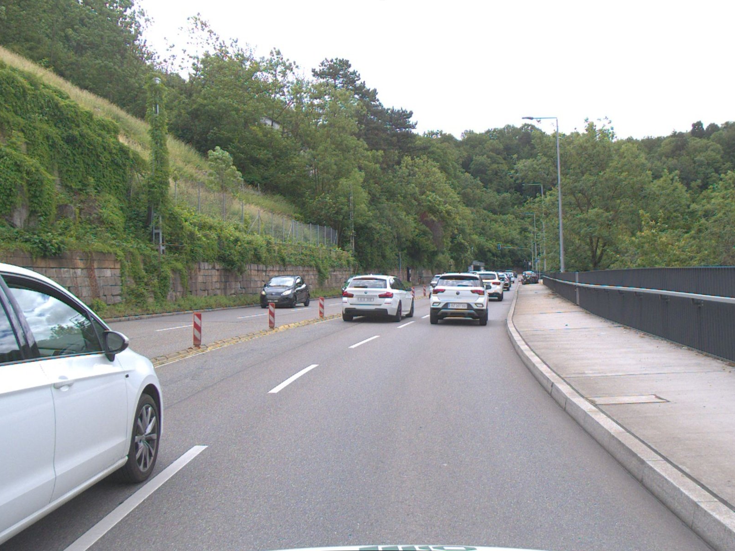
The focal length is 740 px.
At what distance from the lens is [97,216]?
2595 cm

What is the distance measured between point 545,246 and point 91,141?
3052 centimetres

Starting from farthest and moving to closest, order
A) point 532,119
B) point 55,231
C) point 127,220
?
1. point 532,119
2. point 127,220
3. point 55,231

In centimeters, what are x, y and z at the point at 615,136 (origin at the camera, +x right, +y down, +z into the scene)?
(1454, -779, 4329)

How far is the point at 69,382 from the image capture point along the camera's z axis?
13.9 feet

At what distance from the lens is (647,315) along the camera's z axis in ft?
50.5

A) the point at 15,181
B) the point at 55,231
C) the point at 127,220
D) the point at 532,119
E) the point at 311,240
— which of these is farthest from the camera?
the point at 311,240

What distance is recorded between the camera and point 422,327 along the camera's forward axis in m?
21.7

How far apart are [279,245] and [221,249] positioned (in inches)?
345

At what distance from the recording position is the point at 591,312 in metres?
23.6

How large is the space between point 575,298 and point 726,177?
1519 cm

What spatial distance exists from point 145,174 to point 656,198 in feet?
84.9

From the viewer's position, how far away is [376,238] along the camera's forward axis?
63.3 meters

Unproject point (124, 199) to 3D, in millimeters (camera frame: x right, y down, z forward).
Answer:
(-9650, -2867, 29627)

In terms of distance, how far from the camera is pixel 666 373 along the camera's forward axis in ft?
31.3

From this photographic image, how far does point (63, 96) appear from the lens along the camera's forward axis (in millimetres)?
28880

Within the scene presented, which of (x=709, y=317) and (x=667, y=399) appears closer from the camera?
(x=667, y=399)

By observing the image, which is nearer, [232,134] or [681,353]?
[681,353]

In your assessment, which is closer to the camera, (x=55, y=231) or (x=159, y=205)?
(x=55, y=231)

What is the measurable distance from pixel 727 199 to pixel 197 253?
26846 millimetres

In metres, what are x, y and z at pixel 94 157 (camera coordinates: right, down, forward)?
(-10.07, -4.17, 27.49)

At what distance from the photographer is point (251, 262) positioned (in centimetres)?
3756

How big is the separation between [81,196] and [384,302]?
12099 millimetres
